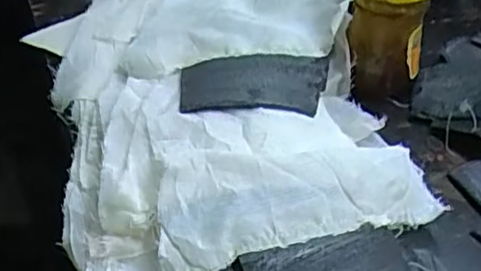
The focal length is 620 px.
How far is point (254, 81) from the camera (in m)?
0.486
